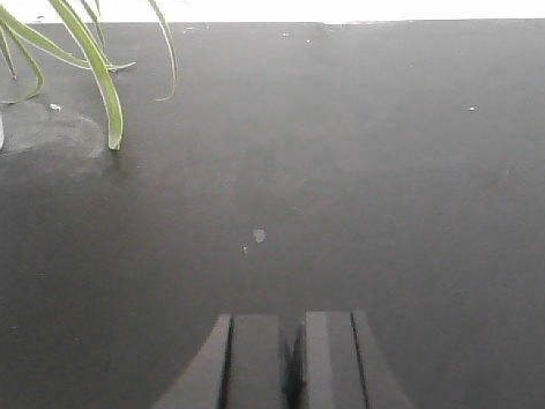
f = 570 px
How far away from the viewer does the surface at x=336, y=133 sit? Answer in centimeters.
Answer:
I'd say 49.9 cm.
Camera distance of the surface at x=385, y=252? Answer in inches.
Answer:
I'd say 14.2 in.
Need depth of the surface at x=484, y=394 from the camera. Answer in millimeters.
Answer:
269 mm from the camera.
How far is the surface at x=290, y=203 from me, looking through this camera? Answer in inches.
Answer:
I'd say 16.1 in.
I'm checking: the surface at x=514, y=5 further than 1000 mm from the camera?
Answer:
No.
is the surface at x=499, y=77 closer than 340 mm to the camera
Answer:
No.
